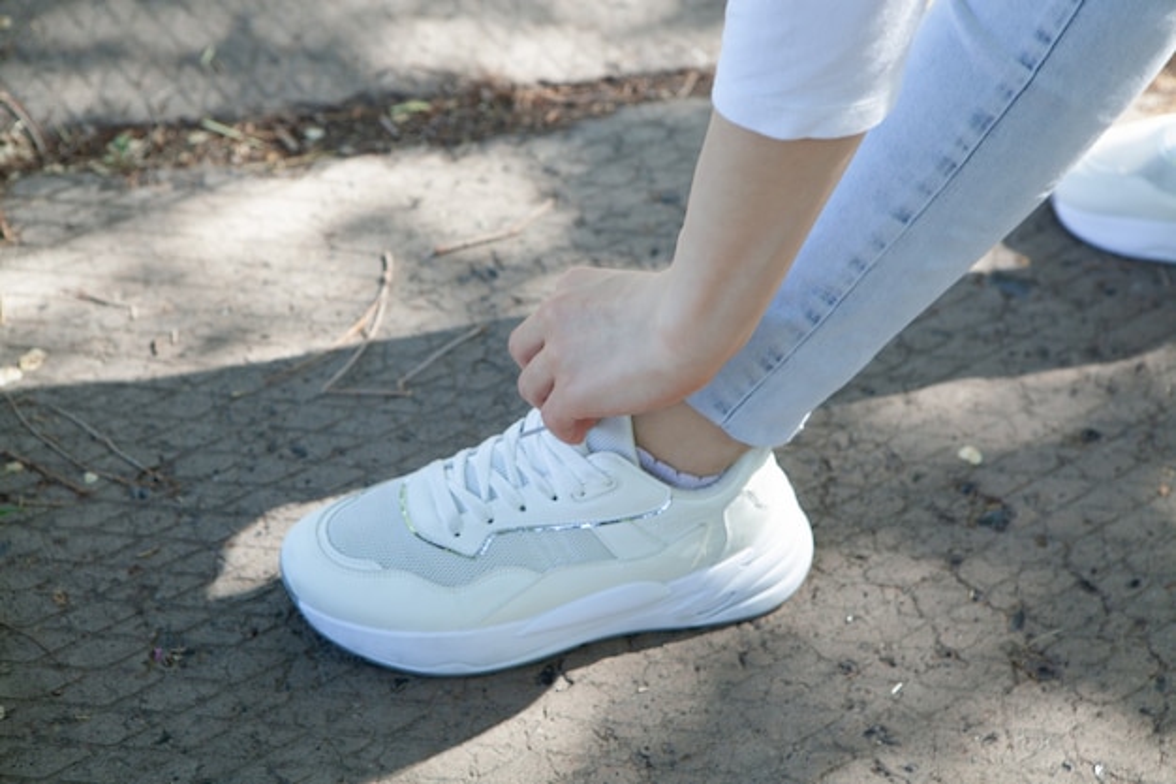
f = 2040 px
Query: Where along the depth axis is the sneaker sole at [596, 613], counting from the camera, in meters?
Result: 1.023
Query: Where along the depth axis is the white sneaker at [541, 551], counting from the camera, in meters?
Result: 1.014
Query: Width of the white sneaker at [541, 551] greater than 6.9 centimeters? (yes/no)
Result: Yes
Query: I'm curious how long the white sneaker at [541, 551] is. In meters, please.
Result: 0.263
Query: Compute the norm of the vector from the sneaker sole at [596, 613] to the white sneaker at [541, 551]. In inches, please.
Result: 1.7
